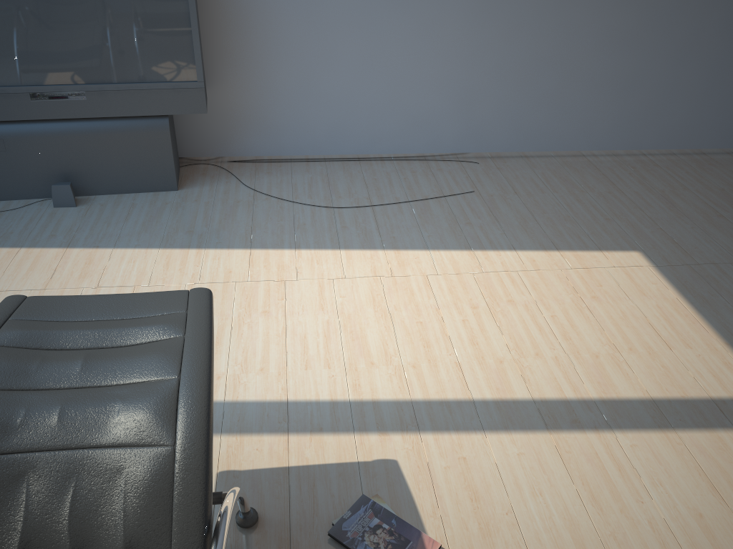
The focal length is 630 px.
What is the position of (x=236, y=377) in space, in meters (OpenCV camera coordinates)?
(-0.54, 0.43, 2.66)

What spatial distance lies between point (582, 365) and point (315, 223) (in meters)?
1.78

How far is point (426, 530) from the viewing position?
2071 mm

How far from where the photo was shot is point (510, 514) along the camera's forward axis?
2.13 metres

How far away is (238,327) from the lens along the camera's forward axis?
2.95 metres

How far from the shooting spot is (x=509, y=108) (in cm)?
462

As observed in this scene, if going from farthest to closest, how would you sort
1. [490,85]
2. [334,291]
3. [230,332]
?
[490,85] → [334,291] → [230,332]

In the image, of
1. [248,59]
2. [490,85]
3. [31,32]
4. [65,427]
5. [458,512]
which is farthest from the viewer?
[490,85]

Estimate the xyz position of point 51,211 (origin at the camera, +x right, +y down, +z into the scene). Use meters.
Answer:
(-1.91, -0.38, 3.86)

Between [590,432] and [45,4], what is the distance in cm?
352

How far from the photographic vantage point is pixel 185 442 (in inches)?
58.1

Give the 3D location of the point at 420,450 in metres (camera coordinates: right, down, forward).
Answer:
(0.20, 0.65, 2.36)

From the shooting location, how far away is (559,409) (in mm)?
2558

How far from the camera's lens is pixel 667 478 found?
2.28m

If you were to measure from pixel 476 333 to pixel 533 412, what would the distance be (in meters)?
0.53

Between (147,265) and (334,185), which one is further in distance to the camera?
(334,185)

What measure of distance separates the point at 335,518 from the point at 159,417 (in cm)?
84

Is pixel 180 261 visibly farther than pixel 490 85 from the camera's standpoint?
No

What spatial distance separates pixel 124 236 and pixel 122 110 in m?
0.82

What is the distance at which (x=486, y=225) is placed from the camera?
3.88 metres

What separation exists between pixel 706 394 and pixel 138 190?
11.2 feet

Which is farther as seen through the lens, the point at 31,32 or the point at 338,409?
the point at 31,32

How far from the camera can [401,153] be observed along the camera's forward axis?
4.71 meters
